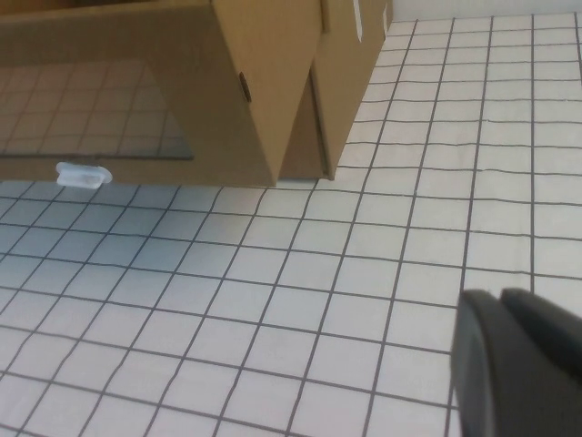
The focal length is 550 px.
Order pixel 66,108 and pixel 105,17 by distance to the camera: which is closest?

Pixel 105,17

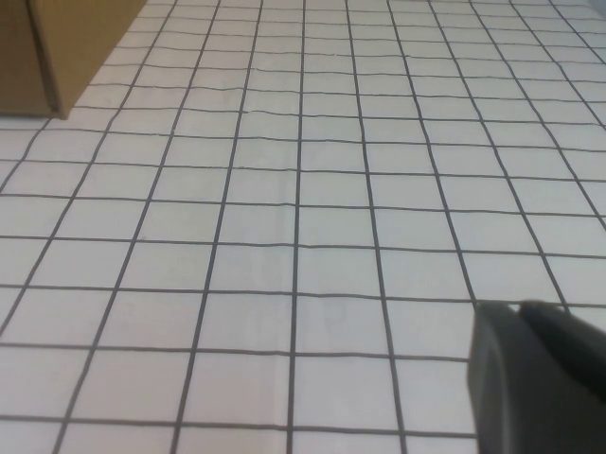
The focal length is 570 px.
Order pixel 331,375 and pixel 170,210 by distance to the camera: which is closest?

Pixel 331,375

